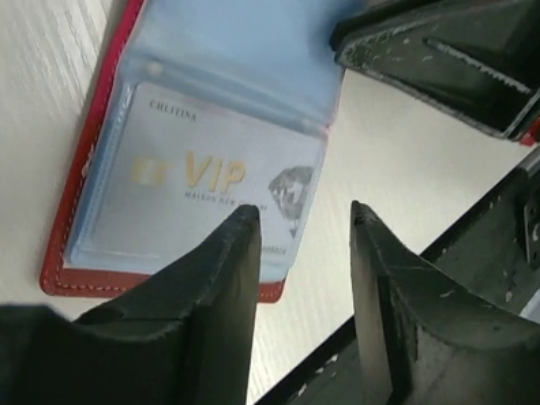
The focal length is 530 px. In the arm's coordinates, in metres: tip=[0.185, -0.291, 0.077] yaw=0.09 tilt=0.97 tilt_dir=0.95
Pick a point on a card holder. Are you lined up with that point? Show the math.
Card holder: pixel (218, 94)
Where the gripper would land if lowered vertically: (198, 182)
Gap right in the image ≈ 0.009 m
Gap up in the image ≈ 0.030 m
Image right, in the arm's axes = (cos(yaw), sin(yaw)) = (cos(0.09), sin(0.09)) = (0.996, 0.090)
Image up, in the arm's axes = (-sin(yaw), cos(yaw)) = (-0.090, 0.996)
Move = gap right × image right + gap up × image up = 0.009 × (0.996, 0.090) + 0.030 × (-0.090, 0.996) = (0.006, 0.031) m
New position = tip + move = (0.185, -0.291) + (0.006, 0.031) = (0.191, -0.260) m
Distance to move = √(0.006² + 0.031²) = 0.032 m
Lined up (within 0.02 m)? 0.032 ≥ 0.02, so no
